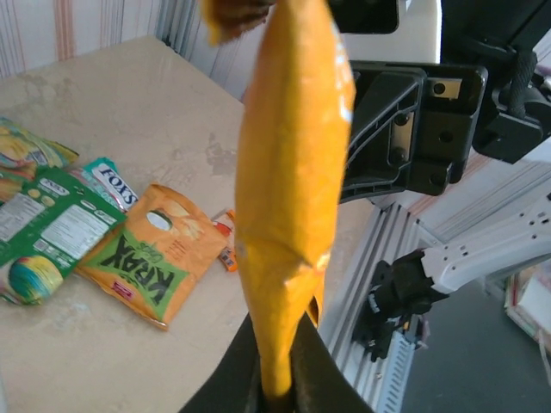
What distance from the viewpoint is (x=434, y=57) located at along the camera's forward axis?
0.583 ft

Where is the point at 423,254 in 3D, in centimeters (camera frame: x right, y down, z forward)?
(24.4, 8.1, 53.9)

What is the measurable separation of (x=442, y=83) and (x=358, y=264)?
1.829 feet

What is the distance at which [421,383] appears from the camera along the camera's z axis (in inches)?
23.04

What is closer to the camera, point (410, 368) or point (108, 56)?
point (410, 368)

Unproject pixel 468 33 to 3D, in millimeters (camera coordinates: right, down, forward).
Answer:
(132, -114, 222)

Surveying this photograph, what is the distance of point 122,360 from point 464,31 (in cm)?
48.7

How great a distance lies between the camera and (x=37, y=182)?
1.516 ft

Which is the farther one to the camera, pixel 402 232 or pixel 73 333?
pixel 402 232

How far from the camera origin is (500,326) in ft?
2.493

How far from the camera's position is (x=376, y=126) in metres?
0.159

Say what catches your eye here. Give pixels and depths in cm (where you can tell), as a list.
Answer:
- foil (288, 199): 5.6 cm
- small orange sachet (229, 259)
- orange-green packet (151, 257): 47.3 cm

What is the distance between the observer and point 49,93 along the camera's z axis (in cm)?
60.4

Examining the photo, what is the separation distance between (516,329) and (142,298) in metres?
0.830

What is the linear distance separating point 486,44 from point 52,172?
533 mm

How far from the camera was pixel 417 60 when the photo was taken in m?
0.181

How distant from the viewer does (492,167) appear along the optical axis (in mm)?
711

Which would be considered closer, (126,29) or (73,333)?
(73,333)
